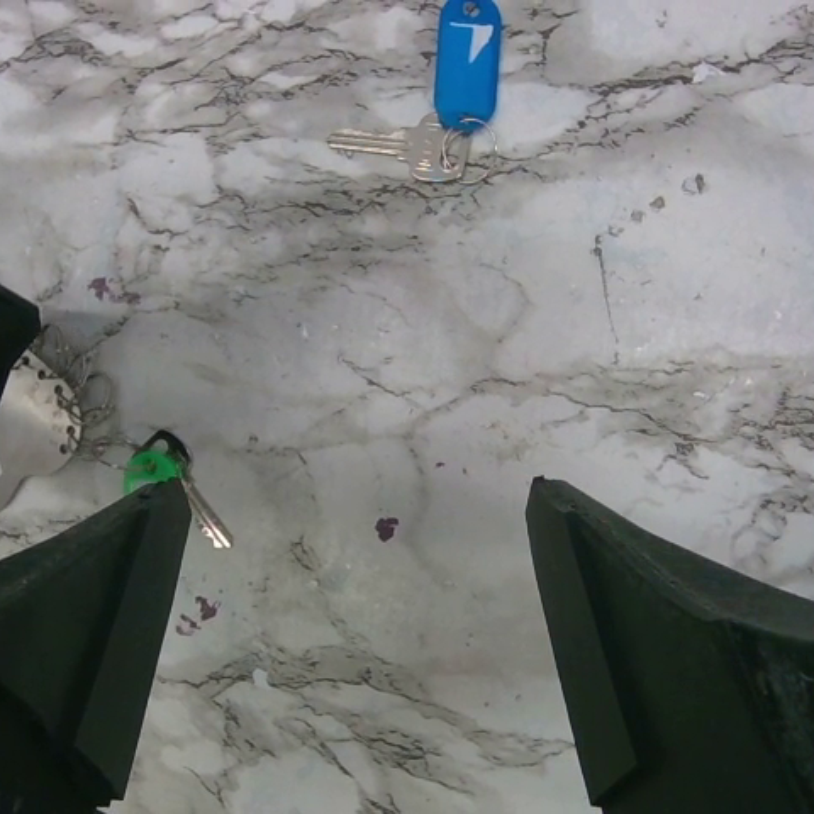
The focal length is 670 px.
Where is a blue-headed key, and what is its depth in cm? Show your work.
Position in the image: (477, 60)
Opposite edges: (436, 62), (497, 66)
Span in pixels = sqrt((497 - 436)**2 + (66 - 62)**2) = 61 px
True span ~ 2.1 cm
Distance = focal length * true span / span in pixels = 670 * 2.1 / 61 = 23.1 cm
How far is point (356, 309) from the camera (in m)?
0.244
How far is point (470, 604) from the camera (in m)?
0.232
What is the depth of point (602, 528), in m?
0.108
